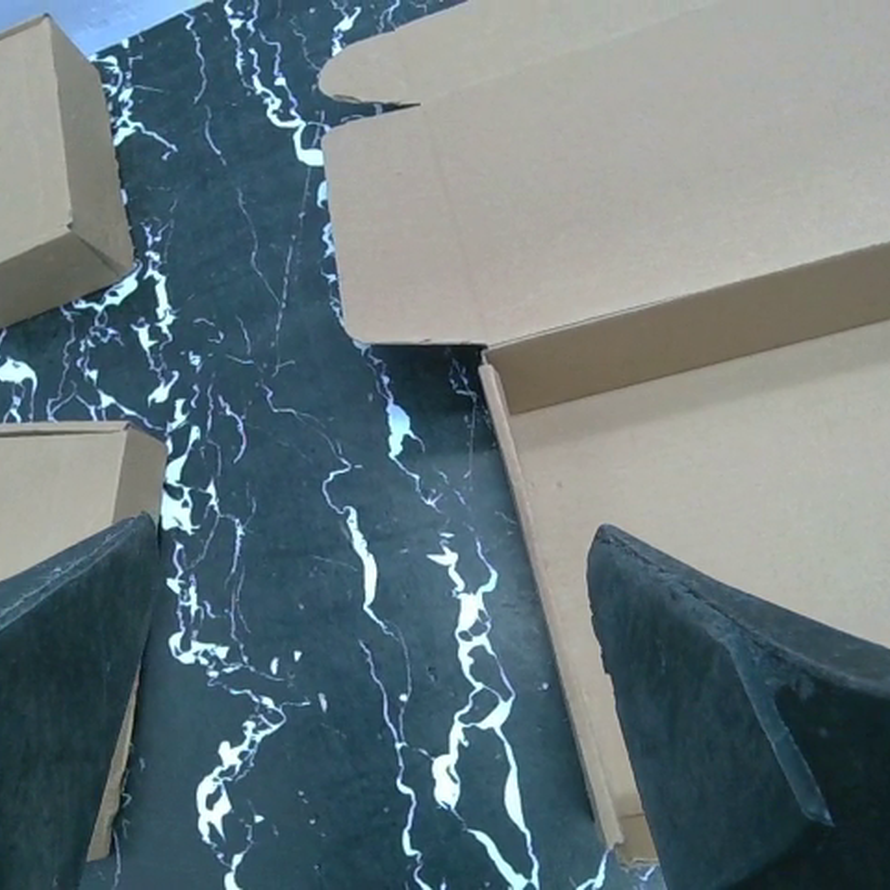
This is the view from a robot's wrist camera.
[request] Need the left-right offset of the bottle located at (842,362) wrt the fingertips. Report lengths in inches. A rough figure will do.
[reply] no bottle in this image
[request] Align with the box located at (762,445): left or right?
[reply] right
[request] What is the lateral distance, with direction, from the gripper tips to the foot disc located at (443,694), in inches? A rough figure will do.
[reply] not in frame
